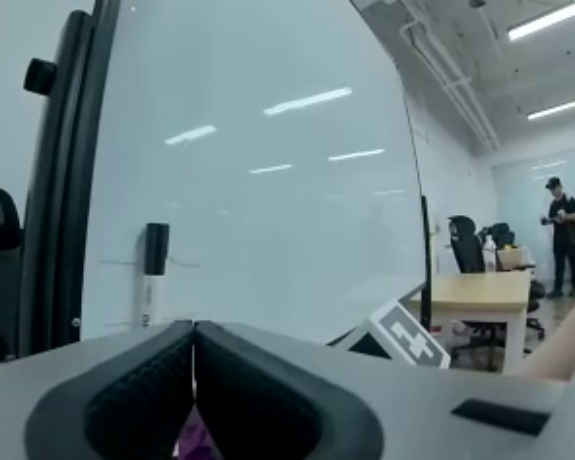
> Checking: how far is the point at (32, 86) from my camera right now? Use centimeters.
12.8 centimeters.
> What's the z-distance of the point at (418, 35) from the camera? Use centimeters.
250.8 centimeters.
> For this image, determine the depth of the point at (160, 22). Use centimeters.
21.4 centimeters.
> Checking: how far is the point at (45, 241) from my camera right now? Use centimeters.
13.7 centimeters.
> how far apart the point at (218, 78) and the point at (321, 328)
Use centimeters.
37.0 centimeters.
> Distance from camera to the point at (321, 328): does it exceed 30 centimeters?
Yes.
